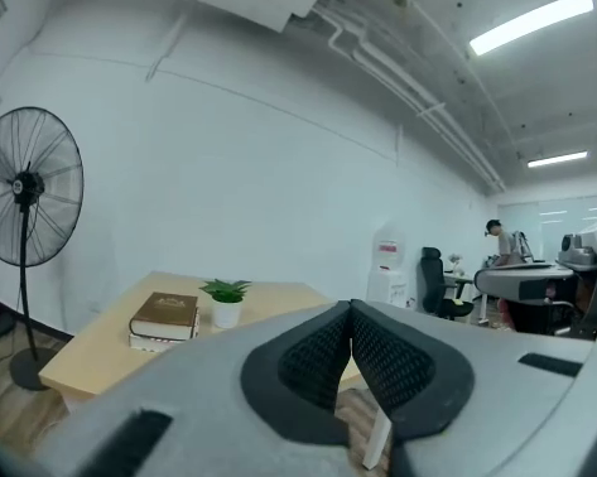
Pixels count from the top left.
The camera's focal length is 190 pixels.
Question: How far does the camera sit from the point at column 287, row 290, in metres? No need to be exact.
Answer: 1.24

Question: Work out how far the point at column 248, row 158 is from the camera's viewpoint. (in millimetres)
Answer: 1386

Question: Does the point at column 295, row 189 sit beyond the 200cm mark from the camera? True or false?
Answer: False

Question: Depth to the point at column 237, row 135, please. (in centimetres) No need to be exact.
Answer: 134

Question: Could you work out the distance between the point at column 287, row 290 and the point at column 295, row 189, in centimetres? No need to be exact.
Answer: 79

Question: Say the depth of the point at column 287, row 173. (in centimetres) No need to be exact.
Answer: 150

